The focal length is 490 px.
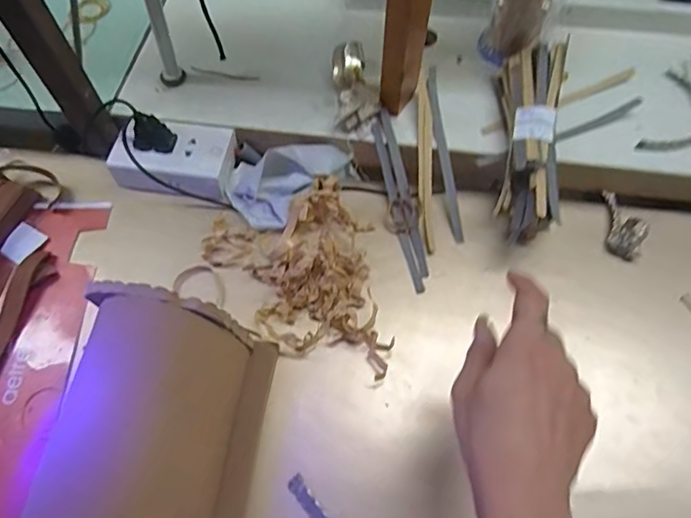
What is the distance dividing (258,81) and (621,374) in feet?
1.572

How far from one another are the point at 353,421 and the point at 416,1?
14.38 inches

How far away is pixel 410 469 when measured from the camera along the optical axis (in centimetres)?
40.0

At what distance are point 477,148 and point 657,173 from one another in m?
0.180

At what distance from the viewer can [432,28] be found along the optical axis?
61.1 centimetres

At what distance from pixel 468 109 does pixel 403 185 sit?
117 mm

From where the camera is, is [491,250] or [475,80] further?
[475,80]

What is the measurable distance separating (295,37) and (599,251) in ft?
1.373

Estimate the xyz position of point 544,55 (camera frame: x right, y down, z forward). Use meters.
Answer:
(0.204, -0.209, 0.516)

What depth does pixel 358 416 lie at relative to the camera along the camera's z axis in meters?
0.423

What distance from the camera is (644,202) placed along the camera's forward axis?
1.732ft

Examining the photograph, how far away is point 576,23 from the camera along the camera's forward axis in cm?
58.8

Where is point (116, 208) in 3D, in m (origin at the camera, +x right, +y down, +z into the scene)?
(-0.247, -0.054, 0.524)

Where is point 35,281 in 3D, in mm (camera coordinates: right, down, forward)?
(-302, 23, 472)

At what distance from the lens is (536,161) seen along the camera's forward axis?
46.9 cm

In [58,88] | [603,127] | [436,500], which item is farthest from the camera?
[603,127]

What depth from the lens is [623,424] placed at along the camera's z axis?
415mm

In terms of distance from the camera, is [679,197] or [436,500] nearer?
[436,500]

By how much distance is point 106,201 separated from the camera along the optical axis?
20.75 inches

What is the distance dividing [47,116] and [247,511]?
1.548 feet

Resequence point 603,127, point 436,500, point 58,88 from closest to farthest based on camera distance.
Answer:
point 436,500 < point 58,88 < point 603,127

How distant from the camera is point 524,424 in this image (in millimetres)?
265

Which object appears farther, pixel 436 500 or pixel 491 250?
pixel 491 250
